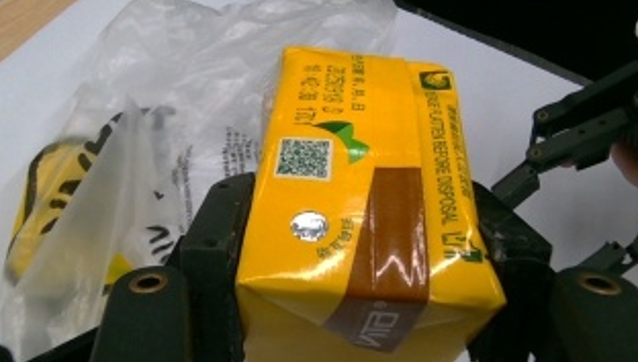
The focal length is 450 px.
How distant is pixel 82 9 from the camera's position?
0.34 m

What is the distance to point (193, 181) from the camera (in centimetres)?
28.2

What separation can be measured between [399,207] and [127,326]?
0.05m

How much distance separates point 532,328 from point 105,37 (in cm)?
28.7

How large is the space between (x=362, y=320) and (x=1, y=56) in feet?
1.23

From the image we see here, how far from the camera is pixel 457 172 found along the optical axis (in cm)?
8.6

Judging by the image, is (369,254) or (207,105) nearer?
(369,254)

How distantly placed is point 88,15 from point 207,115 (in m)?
0.15

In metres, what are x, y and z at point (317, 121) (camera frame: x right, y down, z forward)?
(0.000, -0.012, 0.091)

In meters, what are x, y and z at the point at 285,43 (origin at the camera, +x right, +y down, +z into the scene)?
(-0.023, -0.092, 0.301)

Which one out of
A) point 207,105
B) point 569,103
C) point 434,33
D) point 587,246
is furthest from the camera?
point 434,33

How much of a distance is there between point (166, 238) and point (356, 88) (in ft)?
0.64

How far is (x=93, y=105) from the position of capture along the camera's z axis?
0.26 meters

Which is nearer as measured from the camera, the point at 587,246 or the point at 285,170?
the point at 285,170

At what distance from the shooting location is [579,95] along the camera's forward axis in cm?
24.5

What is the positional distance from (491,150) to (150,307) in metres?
0.34

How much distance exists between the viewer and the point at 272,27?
29.4cm

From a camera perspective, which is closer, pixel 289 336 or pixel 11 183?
pixel 289 336

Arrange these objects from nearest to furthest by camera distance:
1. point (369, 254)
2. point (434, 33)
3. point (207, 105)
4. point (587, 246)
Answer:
point (369, 254)
point (207, 105)
point (587, 246)
point (434, 33)

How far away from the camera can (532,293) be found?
0.247 ft

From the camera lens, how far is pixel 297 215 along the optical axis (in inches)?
2.99

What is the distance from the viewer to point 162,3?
0.27 meters

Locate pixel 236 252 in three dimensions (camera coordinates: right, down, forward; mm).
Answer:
(-15, 13, 77)
